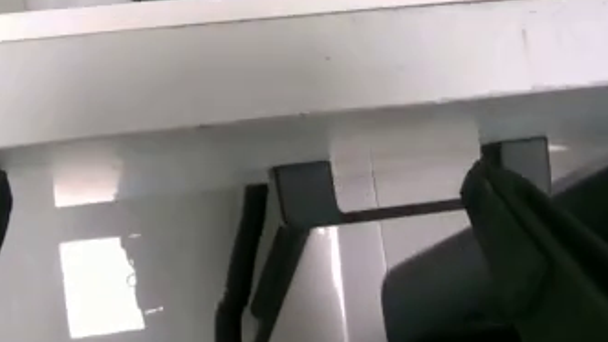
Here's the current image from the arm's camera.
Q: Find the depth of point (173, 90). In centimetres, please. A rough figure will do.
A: 12 centimetres
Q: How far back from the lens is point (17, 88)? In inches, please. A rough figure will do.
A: 4 inches
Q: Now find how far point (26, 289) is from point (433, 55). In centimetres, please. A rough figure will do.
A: 63 centimetres
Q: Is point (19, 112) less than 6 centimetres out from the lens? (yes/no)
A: no
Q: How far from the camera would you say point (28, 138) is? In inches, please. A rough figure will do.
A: 4 inches
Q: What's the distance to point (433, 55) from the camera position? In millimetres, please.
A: 133 millimetres
